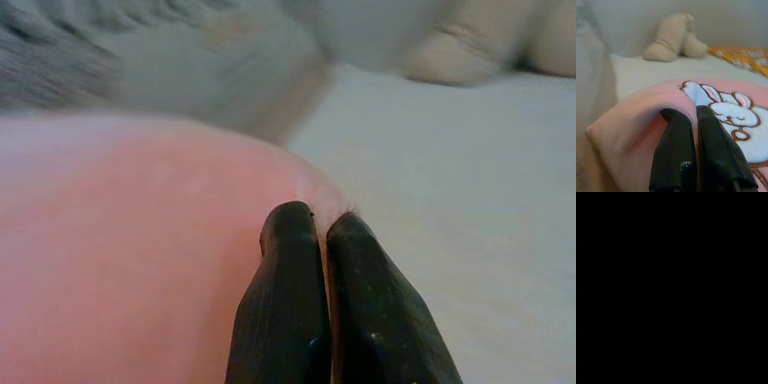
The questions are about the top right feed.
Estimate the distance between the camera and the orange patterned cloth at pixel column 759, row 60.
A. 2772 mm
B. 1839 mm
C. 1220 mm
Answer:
C
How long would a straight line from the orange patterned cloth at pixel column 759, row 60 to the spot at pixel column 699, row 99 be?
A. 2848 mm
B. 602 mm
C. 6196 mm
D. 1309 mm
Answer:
D
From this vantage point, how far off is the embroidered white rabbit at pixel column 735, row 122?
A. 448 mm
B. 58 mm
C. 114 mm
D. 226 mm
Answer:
C
